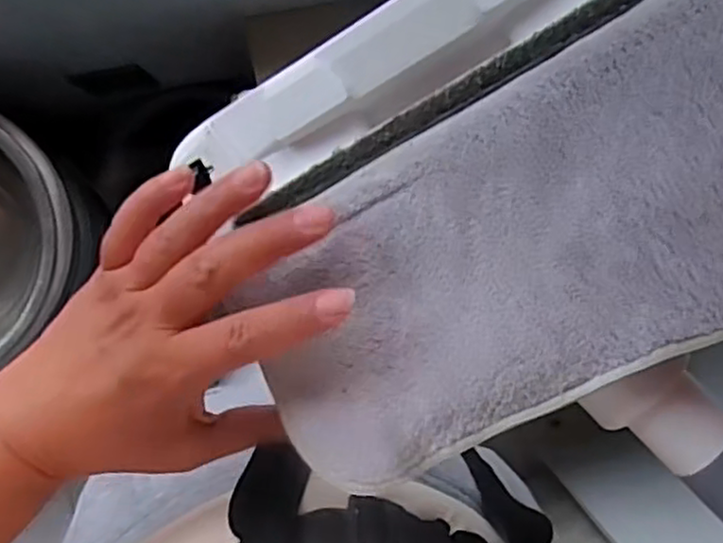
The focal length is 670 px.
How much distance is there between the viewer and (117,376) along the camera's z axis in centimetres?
27.8

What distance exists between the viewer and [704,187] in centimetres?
21.8

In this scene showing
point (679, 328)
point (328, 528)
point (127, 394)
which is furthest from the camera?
point (328, 528)

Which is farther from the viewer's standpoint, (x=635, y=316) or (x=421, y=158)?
(x=421, y=158)

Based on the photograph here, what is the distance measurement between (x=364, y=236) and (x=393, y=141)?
4.1 cm

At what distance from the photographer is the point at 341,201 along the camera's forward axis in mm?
274

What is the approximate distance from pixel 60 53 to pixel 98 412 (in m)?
0.751

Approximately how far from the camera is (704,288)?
22.0cm

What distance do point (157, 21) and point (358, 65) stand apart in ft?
2.354

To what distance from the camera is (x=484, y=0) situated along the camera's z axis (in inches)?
10.02

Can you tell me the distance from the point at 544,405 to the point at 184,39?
2.705 feet

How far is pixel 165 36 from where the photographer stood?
917 mm

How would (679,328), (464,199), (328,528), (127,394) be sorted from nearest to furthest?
(679,328) < (464,199) < (127,394) < (328,528)

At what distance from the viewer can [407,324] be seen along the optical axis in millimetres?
266

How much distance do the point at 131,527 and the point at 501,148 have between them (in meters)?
0.285

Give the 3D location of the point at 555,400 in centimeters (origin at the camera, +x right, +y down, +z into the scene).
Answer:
(7.5, 4.9, 24.6)

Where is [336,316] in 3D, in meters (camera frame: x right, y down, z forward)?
(-0.007, 0.015, 0.244)

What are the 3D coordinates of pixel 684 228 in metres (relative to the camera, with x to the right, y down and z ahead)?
(0.116, -0.015, 0.221)

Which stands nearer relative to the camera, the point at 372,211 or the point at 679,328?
the point at 679,328

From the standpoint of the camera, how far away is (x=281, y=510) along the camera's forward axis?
322 millimetres

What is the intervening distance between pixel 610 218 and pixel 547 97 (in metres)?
0.051

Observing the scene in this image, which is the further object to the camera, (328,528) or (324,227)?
(328,528)

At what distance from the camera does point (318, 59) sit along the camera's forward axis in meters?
0.285
